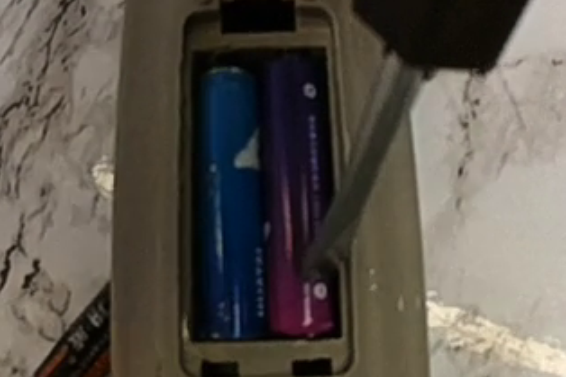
the blue battery @ (229, 224) z-depth	90 millimetres
depth reading for the purple battery @ (298, 137)	94 millimetres
